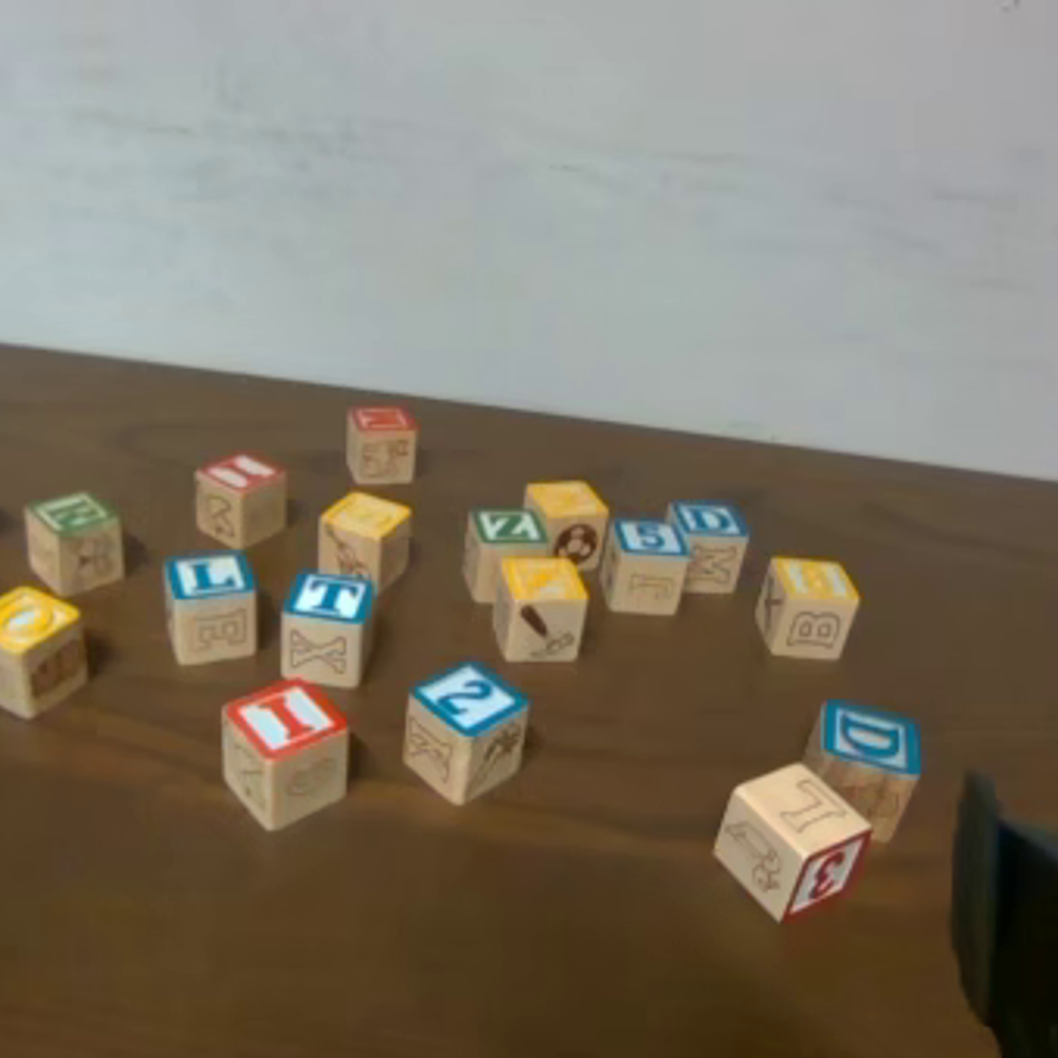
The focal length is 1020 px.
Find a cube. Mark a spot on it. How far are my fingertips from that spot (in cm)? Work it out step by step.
Where the fingertips would meet: at (434, 929), depth: about 9.5 cm
Cube: at (797, 831), depth: about 29.7 cm
Forward = object depth - fingertip depth = 29.7 - 9.5 = 20.2 cm
Right of the fingertips: about 10.6 cm
Down from the fingertips: about 4.6 cm
Total distance = sqrt(forward^2 + right^2 + down^2) = sqrt(20.2^2 + 10.6^2 + 4.6^2) = 23.3 cm
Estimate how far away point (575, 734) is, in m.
0.371
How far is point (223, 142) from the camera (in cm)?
56.6
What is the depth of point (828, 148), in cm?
52.8
